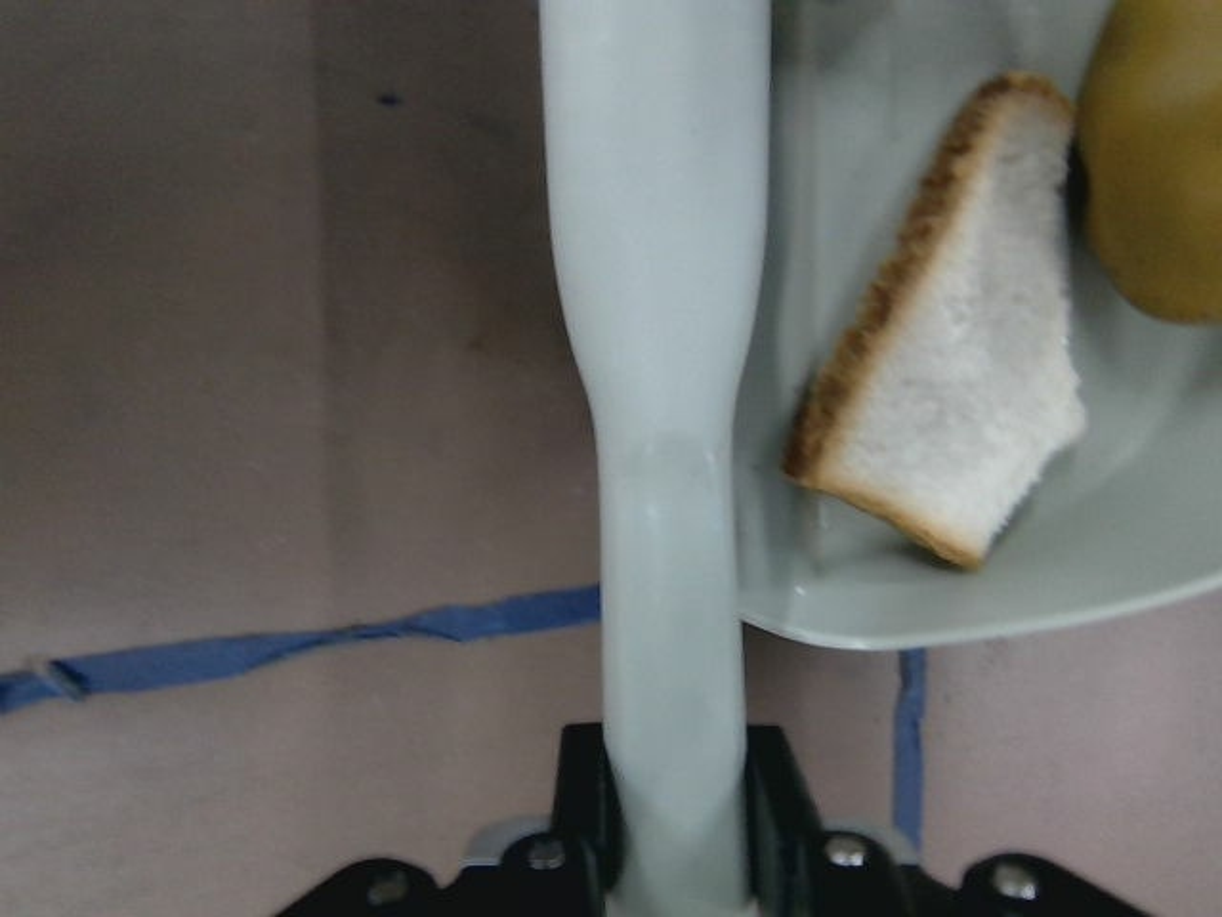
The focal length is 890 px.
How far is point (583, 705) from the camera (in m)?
0.22
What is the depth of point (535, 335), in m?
0.20
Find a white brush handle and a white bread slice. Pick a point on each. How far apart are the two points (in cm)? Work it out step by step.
White brush handle: at (655, 85), depth ≈ 14.7 cm
White bread slice: at (940, 409), depth ≈ 20.9 cm
Difference in the image plane ≈ 8.6 cm
Depth difference = 20.9 − 14.7 = 6.2 cm
Straight-line distance = √(difference in the image plane² + depth difference²) = √(8.6² + 6.2²) = 10.6 cm
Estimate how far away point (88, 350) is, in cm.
18.3
